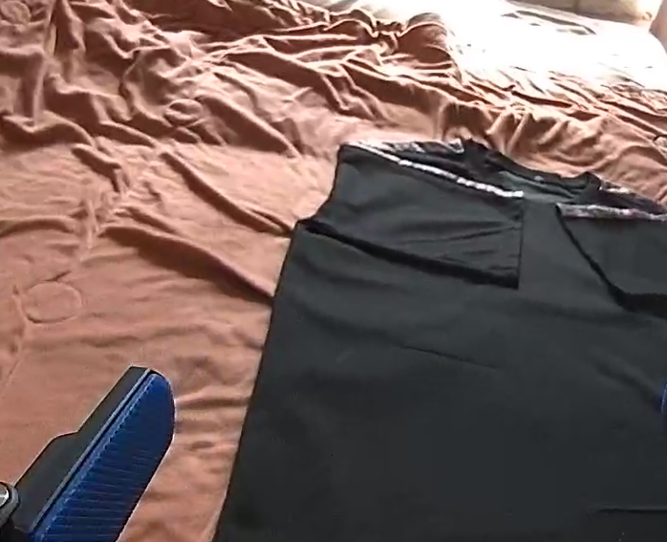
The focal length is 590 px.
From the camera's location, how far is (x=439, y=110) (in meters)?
0.83

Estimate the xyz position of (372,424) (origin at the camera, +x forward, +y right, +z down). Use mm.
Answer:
(414, 26, 112)

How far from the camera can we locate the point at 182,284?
1.659 ft

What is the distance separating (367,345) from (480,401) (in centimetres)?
10.1

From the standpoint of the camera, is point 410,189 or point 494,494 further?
point 410,189

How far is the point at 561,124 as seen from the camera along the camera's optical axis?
0.85 m

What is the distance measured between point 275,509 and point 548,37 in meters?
1.34

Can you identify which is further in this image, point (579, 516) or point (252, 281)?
point (252, 281)

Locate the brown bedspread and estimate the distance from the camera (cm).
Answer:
[141, 145], 67.9 cm

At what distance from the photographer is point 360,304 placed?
513mm

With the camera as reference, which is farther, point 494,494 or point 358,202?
point 358,202

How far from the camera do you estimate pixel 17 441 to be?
0.35 m

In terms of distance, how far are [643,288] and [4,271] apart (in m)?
0.65

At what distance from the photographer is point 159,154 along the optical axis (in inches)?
26.41

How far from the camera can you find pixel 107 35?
0.76m

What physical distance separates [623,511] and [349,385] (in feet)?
0.75

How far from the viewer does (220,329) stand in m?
0.47

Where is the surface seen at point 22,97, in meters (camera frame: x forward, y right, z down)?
(0.641, -0.398, -0.202)
